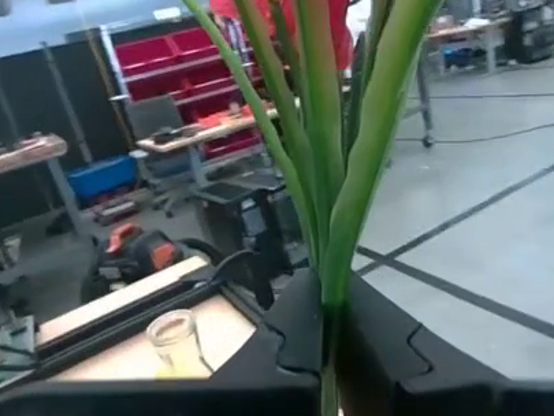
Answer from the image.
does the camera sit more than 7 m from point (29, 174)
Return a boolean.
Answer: false
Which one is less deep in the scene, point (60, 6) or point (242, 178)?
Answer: point (242, 178)
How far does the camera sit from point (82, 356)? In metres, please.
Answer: 0.64
